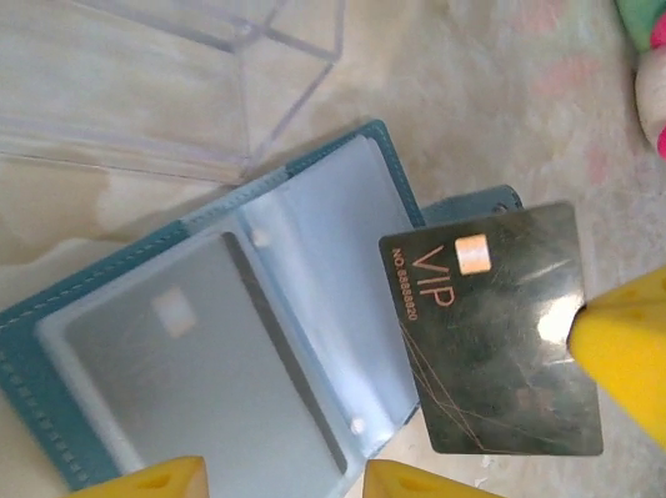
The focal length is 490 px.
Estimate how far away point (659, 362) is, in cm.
11.6
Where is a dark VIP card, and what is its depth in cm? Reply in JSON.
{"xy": [491, 330], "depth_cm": 14.9}
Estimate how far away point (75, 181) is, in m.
0.122
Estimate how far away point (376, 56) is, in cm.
20.2
